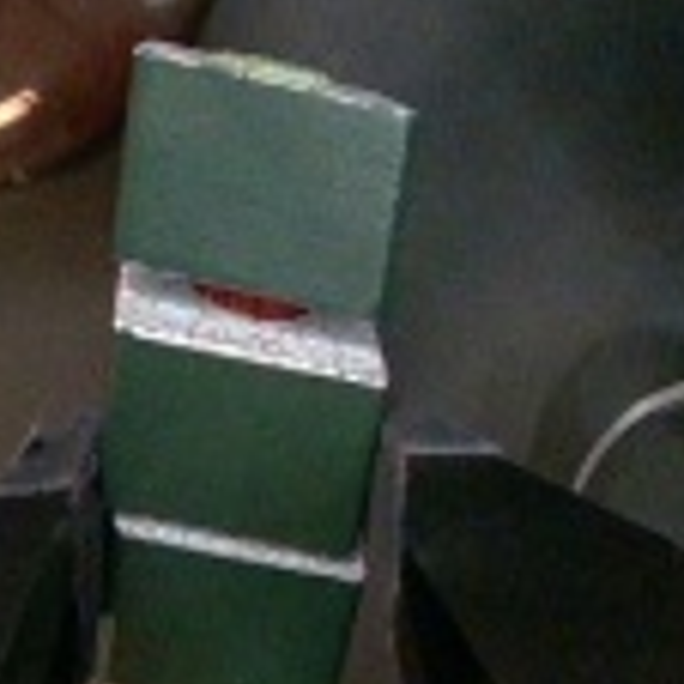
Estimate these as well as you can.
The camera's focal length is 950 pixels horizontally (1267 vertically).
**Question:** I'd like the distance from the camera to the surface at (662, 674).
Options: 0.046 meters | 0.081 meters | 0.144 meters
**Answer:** 0.081 meters

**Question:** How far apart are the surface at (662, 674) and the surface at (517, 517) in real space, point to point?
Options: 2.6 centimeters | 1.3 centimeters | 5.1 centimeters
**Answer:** 2.6 centimeters

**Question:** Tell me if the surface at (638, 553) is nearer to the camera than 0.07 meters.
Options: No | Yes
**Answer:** No

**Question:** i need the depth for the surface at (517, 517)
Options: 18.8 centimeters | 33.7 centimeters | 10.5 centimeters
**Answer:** 10.5 centimeters

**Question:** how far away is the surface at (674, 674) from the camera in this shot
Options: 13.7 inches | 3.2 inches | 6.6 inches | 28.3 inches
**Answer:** 3.2 inches

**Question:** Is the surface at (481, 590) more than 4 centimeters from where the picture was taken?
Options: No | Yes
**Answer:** Yes

